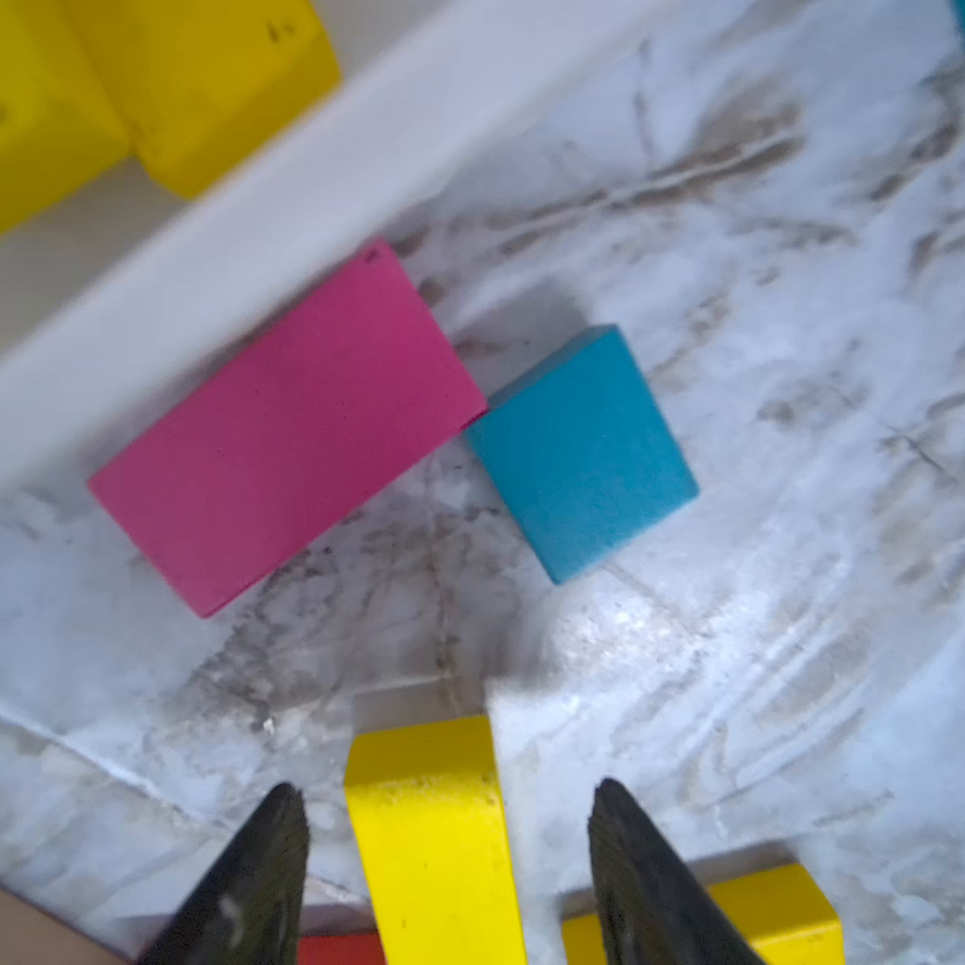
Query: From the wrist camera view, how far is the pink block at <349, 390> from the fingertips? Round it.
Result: 0.07 metres
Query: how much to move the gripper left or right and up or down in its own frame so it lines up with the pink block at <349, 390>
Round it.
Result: left by 0.02 metres, then up by 0.07 metres
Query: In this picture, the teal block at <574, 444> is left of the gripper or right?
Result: right
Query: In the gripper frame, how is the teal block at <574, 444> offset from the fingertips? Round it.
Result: right by 0.02 metres, then up by 0.06 metres, then forward by 0.02 metres
